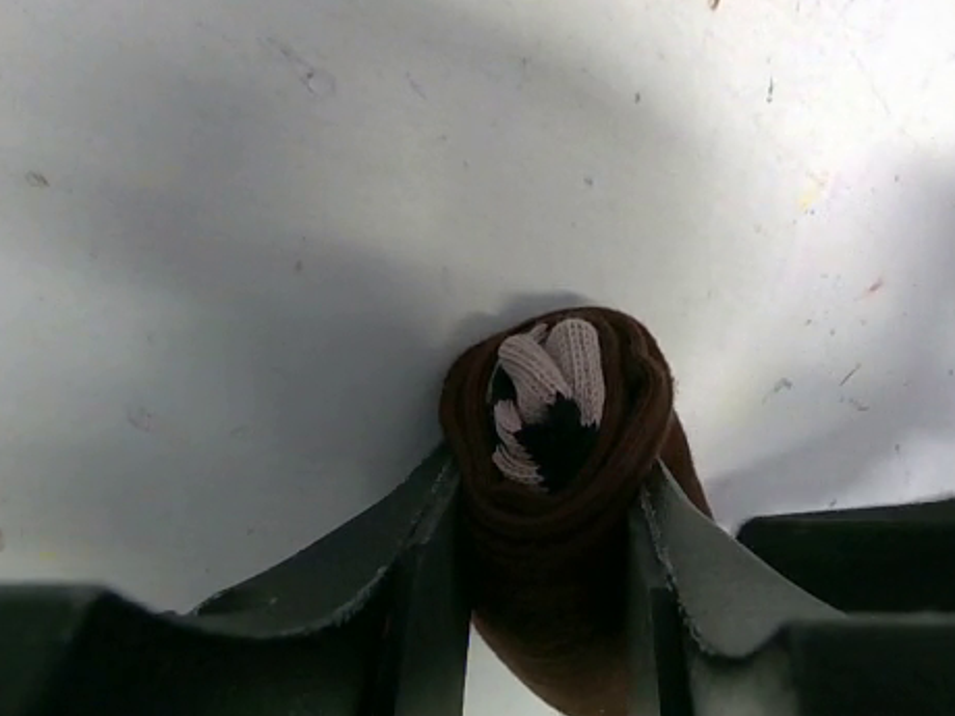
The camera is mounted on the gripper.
gap fingertips the brown fabric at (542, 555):
2.8 centimeters.
